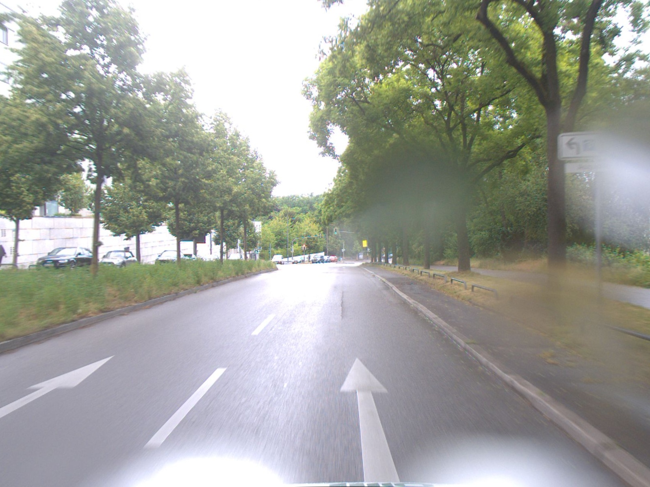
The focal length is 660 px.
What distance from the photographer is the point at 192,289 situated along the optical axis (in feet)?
67.1

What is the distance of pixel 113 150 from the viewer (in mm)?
18567

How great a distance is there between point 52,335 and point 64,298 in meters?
1.53

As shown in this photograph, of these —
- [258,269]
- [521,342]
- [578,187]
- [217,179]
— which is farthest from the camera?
[258,269]

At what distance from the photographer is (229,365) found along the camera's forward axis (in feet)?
26.5

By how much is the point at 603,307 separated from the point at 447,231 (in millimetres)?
47792

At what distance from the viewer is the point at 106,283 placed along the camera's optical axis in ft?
46.2

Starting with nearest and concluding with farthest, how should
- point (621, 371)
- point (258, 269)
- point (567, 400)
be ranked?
point (567, 400), point (621, 371), point (258, 269)

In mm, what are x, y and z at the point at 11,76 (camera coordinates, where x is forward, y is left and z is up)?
(15191, 7152, 3634)

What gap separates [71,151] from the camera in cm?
1645

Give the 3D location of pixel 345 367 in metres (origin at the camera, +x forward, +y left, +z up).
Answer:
(8.06, -0.25, -1.45)

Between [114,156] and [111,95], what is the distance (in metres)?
1.76

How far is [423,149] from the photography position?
26675mm

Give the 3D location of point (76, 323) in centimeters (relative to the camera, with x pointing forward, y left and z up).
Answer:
(1185, 442, -135)

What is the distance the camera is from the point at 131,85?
1712cm

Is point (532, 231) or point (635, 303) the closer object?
point (635, 303)

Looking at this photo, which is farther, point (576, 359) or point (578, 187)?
point (578, 187)

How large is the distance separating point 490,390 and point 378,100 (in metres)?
20.4

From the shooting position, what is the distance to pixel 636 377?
696 cm

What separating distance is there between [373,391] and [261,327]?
521 cm

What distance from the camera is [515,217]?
34.0m

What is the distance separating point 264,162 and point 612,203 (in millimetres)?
17515
